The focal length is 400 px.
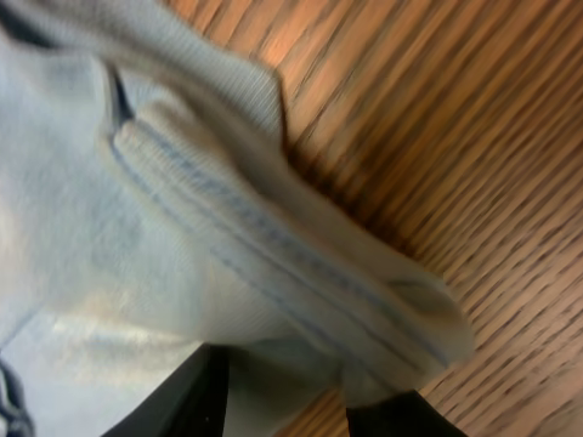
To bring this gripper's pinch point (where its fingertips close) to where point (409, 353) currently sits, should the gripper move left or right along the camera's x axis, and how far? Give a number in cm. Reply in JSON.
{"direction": "right", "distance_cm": 3.0}

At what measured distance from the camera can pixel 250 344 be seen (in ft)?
0.32

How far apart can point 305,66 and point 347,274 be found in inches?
1.90

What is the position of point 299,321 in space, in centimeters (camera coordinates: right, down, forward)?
(0.2, 2.4, 9.2)

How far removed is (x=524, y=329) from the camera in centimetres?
9.4

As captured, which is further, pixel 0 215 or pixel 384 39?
pixel 0 215

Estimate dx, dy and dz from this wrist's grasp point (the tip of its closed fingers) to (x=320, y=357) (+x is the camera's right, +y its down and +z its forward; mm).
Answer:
(9, -1, 1)

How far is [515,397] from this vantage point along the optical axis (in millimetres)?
97

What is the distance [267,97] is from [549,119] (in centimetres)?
6.0

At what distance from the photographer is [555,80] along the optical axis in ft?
0.26

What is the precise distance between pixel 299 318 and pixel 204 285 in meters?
0.02

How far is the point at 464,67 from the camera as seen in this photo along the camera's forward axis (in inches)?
3.24

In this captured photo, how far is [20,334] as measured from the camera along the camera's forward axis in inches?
4.42

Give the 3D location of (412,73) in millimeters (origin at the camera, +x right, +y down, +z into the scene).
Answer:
(26, -31, 84)

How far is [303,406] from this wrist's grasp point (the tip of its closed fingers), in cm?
2.0

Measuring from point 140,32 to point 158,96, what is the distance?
0.02 m

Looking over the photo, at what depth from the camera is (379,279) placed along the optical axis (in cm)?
9.2

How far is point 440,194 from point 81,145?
0.09 metres

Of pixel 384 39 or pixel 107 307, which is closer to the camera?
pixel 384 39

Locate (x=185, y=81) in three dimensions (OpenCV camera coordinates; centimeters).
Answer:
(-2.5, -3.2, 9.2)

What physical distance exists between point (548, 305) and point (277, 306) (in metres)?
0.06

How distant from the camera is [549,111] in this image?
81 millimetres

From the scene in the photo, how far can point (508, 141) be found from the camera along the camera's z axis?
0.275 feet

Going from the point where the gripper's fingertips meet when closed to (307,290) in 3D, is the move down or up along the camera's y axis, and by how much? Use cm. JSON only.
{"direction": "up", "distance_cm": 1.8}
